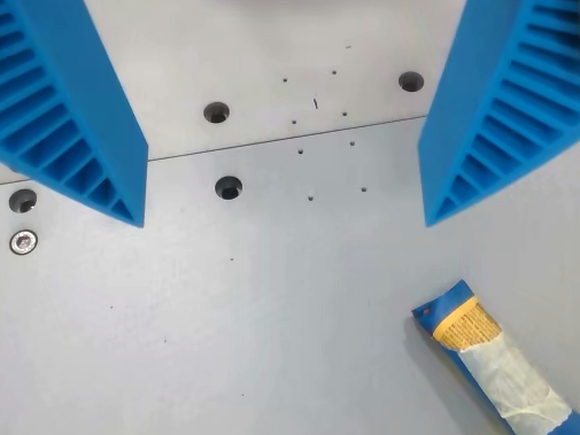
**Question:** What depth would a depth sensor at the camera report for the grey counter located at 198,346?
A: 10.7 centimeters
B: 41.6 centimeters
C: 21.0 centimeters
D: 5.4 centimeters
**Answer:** B

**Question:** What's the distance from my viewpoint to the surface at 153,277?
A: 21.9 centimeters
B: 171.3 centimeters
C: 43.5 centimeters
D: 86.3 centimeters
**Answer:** C

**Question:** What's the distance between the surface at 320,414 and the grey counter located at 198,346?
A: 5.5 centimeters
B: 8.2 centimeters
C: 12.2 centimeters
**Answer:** B

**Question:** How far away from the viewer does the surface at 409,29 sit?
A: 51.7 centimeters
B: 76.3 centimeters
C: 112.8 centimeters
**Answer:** A

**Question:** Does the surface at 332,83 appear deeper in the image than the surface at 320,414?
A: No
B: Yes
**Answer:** B

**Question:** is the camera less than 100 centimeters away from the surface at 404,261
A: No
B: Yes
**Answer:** B

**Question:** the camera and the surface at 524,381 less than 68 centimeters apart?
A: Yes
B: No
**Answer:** A

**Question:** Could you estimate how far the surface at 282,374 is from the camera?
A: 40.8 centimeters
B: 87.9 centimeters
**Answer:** A

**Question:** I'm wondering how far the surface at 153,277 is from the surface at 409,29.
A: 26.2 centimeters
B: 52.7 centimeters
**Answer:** A

